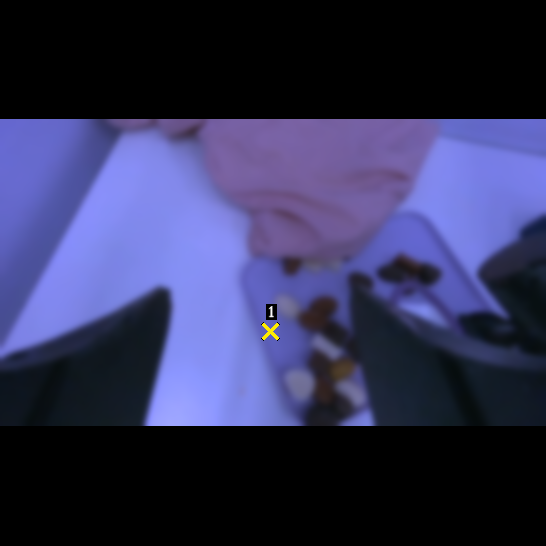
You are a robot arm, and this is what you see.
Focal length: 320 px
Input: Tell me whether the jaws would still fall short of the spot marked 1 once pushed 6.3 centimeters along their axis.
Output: yes
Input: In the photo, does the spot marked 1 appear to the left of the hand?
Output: no
